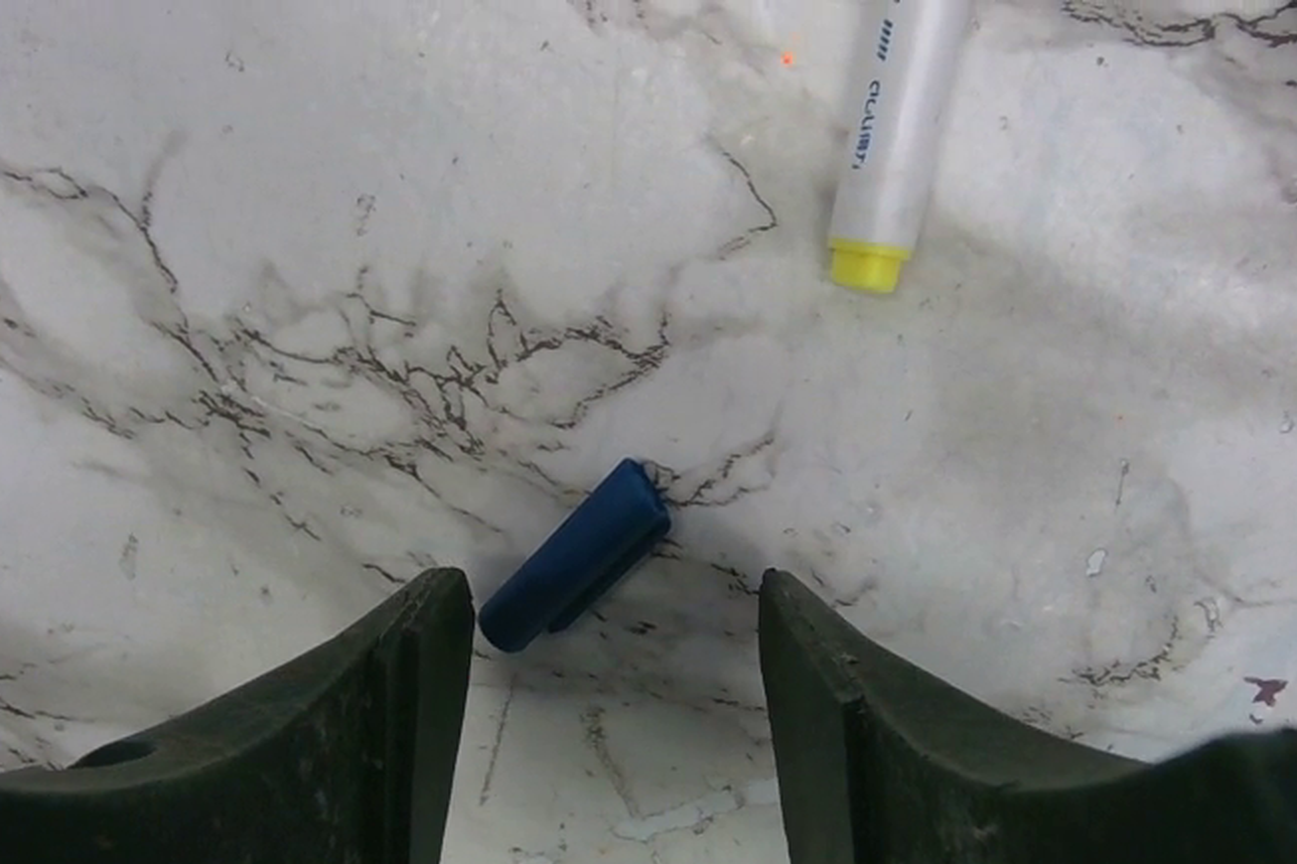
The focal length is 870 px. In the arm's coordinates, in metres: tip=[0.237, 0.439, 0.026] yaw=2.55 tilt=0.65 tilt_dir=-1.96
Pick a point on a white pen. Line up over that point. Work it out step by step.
White pen: pixel (908, 54)
Spot straight below the gripper: (616, 583)
Gap right in the picture ≈ 0.045 m
Gap up in the picture ≈ 0.083 m
Picture right, in the arm's axes = (cos(yaw), sin(yaw)) = (cos(2.55), sin(2.55)) = (-0.830, 0.558)
Picture up, in the arm's axes = (-sin(yaw), cos(yaw)) = (-0.558, -0.830)
Move = gap right × picture right + gap up × picture up = 0.045 × (-0.830, 0.558) + 0.083 × (-0.558, -0.830) = (-0.084, -0.044) m
New position = tip + move = (0.237, 0.439) + (-0.084, -0.044) = (0.153, 0.395) m
Distance to move = √((-0.084)² + (-0.044)²) = 0.095 m
Lined up to begin with (within 0.02 m)? 0.095 ≥ 0.02, so no
